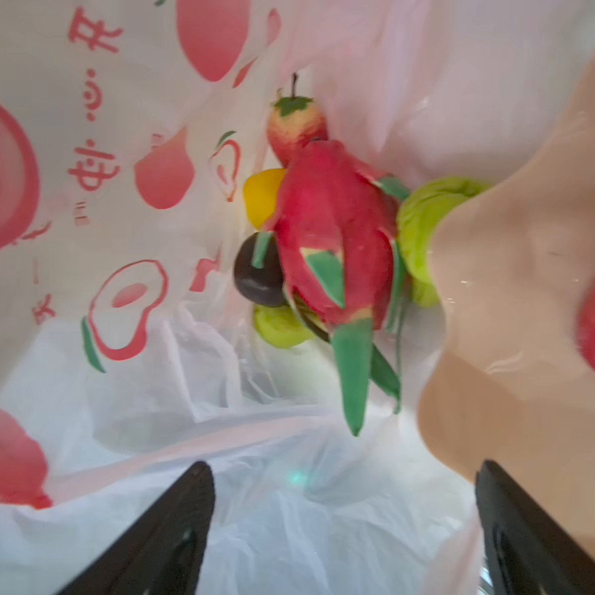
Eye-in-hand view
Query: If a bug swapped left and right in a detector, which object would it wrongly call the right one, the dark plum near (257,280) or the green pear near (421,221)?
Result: the dark plum
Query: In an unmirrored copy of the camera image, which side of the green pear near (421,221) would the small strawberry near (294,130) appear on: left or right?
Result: left
